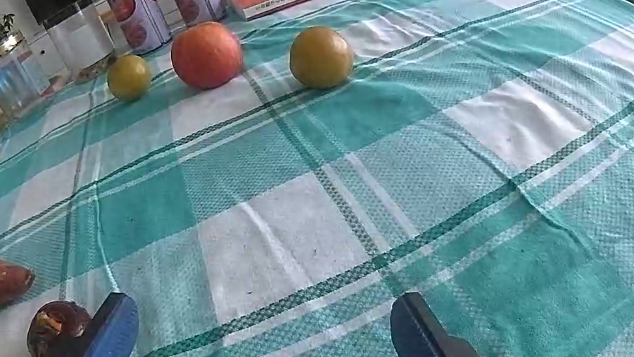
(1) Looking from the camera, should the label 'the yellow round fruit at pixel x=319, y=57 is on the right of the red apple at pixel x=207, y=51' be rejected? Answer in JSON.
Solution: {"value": "no"}
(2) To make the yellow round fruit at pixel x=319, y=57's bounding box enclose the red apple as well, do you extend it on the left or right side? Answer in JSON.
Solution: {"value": "left"}
